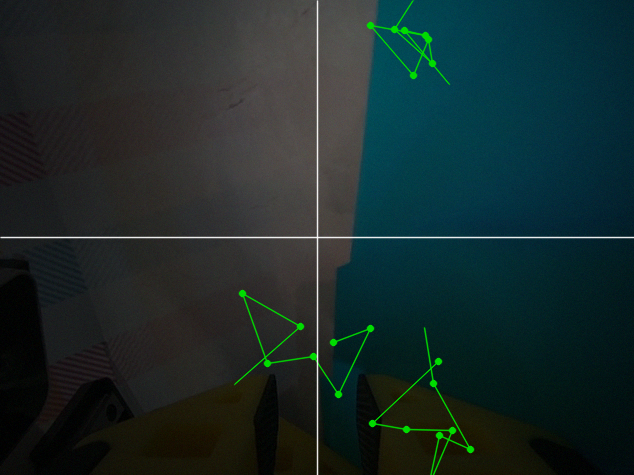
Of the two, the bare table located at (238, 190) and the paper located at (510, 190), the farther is the bare table.
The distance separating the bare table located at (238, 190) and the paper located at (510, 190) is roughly 8.2 centimetres.
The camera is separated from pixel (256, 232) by 12.2 centimetres.
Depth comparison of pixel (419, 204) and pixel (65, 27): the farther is pixel (65, 27).
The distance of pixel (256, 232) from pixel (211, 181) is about 2.8 centimetres.
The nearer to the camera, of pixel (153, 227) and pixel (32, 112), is pixel (153, 227).
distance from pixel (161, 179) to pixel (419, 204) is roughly 13.3 centimetres
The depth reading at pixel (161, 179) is 17.4 centimetres.
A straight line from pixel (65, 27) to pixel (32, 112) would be 26.8 centimetres long.
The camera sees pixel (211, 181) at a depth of 13.6 centimetres.
